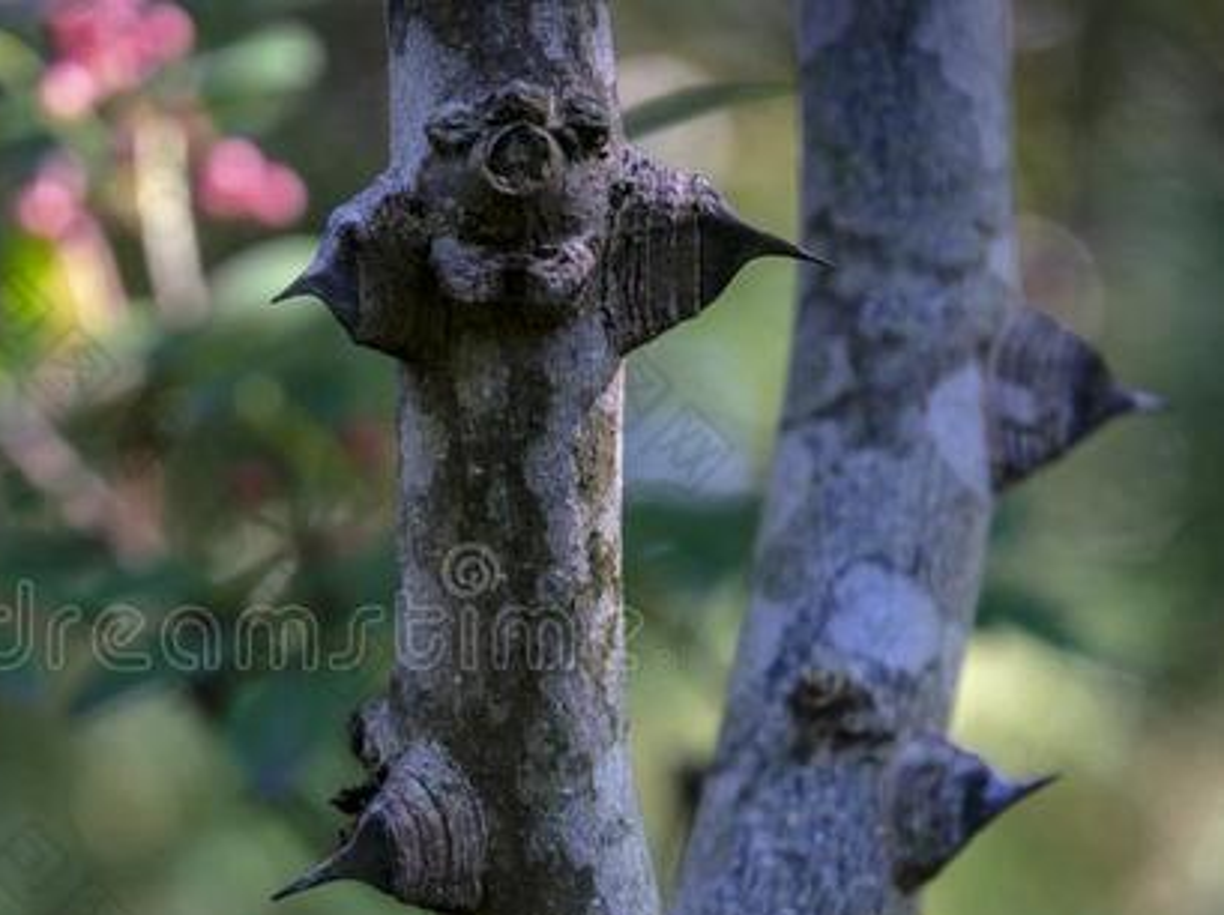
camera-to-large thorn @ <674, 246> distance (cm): 54
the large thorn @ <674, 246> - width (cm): 3
